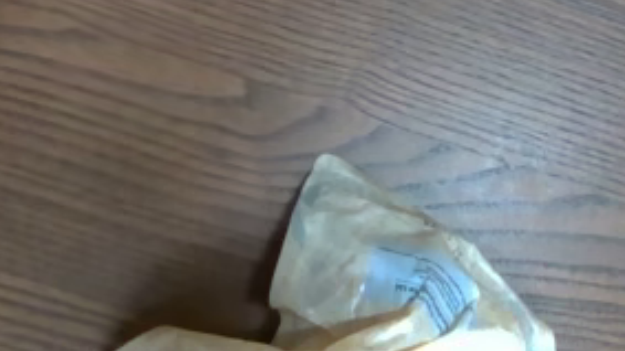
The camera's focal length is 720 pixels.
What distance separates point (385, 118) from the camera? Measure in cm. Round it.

35

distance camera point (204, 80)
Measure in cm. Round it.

35

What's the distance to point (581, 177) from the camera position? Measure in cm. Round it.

35

